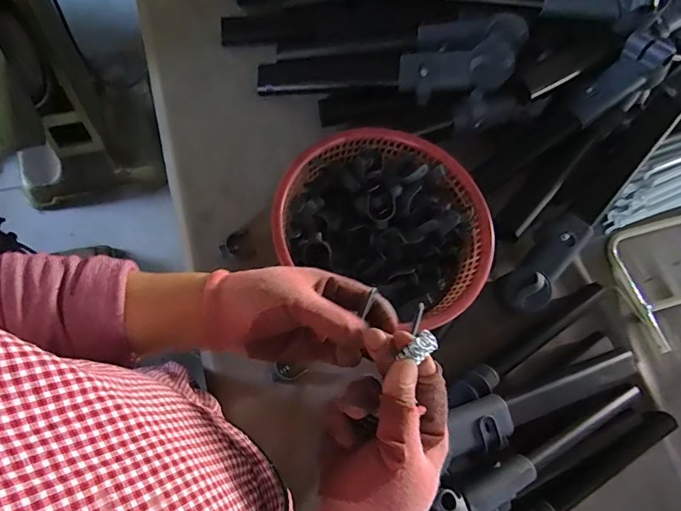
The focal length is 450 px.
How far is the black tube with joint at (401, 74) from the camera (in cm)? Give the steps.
Edge pixels: (257, 88), (515, 66)
Real size ≈ 41.6 cm
Apparent size = √((515 - 257)² + (88 - 66)²) = 259 px
Distance = focal length · real size / apparent size = 450 · 41.6 / 259 = 72.3 cm
